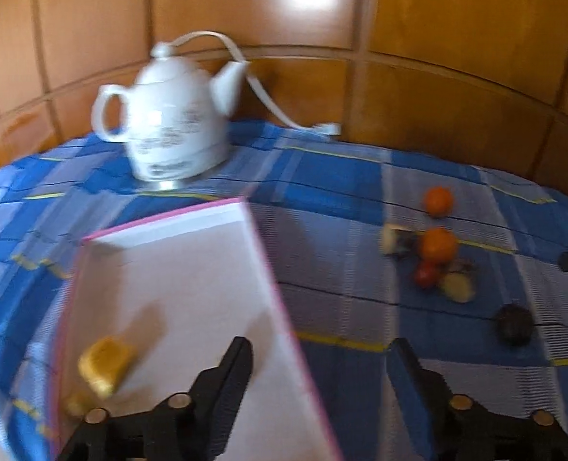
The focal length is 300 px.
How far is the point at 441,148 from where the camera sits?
1.537 feet

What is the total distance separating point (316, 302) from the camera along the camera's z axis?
241 mm

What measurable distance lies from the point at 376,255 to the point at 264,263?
4.62 inches

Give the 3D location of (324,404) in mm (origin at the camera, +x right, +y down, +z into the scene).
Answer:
(25, 116, 173)

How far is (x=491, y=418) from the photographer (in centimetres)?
5.2

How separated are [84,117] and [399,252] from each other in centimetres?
74.4

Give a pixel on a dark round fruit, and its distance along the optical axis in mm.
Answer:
[514,323], 190 mm

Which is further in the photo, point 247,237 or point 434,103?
point 434,103

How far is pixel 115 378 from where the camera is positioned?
16.6 centimetres

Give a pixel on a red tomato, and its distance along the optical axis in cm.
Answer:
(426, 275), 24.1 cm

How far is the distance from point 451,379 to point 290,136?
43.8 centimetres

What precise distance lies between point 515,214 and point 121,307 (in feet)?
1.678

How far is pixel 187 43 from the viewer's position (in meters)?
0.441

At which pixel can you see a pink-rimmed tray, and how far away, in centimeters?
(216,290), 24.8 centimeters

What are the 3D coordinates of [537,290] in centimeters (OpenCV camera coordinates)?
(28.4, 6.0, 24.0)

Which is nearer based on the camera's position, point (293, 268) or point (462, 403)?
point (462, 403)

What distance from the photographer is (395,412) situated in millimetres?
164

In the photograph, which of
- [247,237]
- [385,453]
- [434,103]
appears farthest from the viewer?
[434,103]

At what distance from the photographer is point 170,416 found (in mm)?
63

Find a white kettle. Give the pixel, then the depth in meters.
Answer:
[176, 131], 0.339 meters

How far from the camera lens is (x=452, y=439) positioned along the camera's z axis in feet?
0.169
